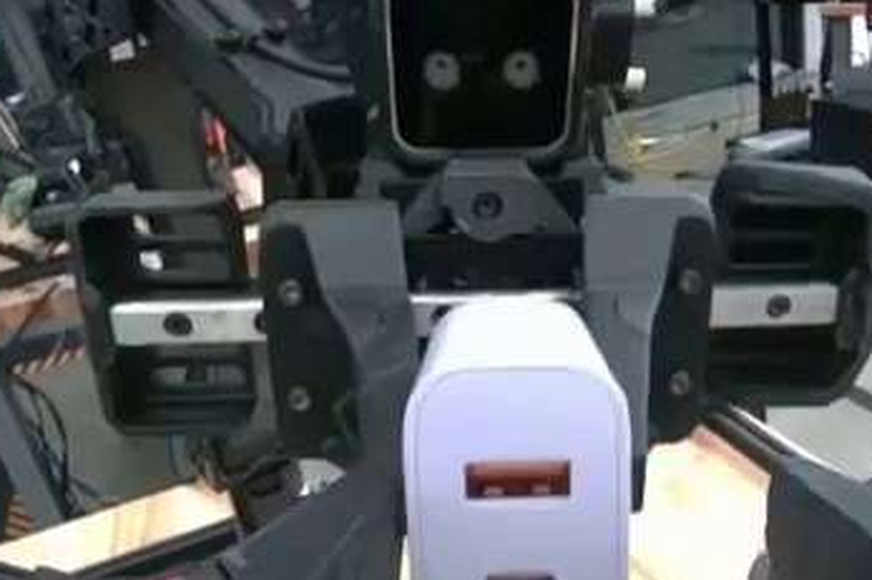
Query: Which direction, right or left, takes the gripper farther from the white charger?
[A] left
[B] right
Result: B
Query: Hey, if I want the gripper to line up with the white charger, should it head down or up in the picture?
[A] up
[B] down
Result: A
